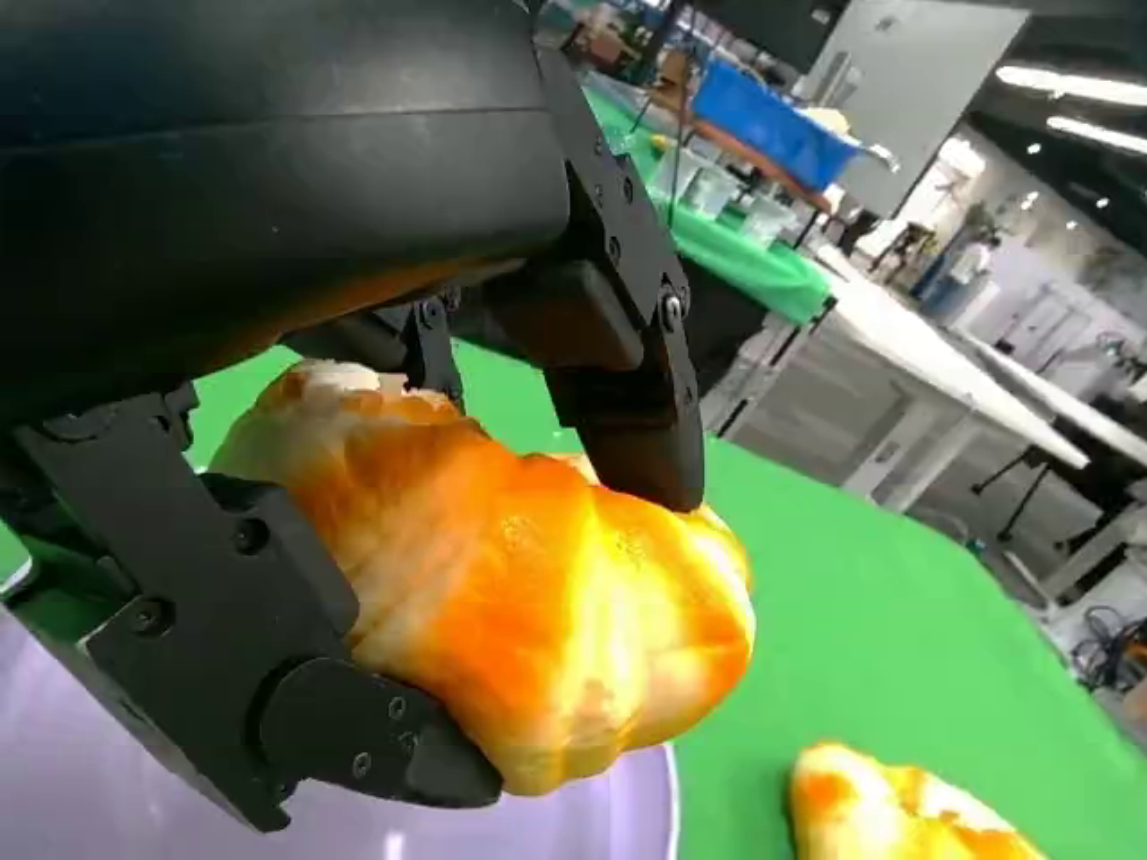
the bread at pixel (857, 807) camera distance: 9.8 inches
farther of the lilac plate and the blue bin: the blue bin
